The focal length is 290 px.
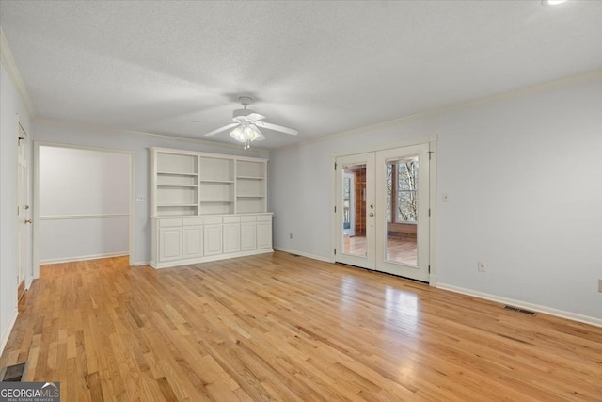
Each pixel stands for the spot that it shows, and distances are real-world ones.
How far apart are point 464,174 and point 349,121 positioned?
6.04ft

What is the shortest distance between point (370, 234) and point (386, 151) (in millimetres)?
1425

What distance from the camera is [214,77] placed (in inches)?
116

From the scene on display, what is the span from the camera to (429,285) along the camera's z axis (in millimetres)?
4125

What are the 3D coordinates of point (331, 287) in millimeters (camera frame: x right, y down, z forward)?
(426, 1207, 4066)

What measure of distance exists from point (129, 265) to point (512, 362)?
569 cm

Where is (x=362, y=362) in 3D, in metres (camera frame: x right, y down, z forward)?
(0.46, 1.21, 2.19)

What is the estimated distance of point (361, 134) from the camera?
5098 millimetres

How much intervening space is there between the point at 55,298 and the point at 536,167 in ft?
19.3

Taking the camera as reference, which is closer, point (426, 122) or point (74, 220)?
point (426, 122)

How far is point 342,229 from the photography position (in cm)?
545

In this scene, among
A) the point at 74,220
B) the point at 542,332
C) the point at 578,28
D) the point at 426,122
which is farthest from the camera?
the point at 74,220

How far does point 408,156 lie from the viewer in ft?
14.6

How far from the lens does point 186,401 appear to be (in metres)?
1.77

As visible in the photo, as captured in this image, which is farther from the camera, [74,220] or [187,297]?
[74,220]

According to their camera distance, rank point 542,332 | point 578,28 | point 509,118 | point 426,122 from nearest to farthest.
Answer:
point 578,28 → point 542,332 → point 509,118 → point 426,122

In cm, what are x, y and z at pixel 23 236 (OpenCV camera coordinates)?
(-369, 48, 388)

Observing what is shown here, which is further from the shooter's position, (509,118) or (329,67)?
(509,118)

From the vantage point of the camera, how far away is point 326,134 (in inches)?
217

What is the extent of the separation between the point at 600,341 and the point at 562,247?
0.92 meters

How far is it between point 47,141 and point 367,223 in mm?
5303

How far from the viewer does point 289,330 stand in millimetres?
2736

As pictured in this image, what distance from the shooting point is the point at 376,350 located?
2.37 metres
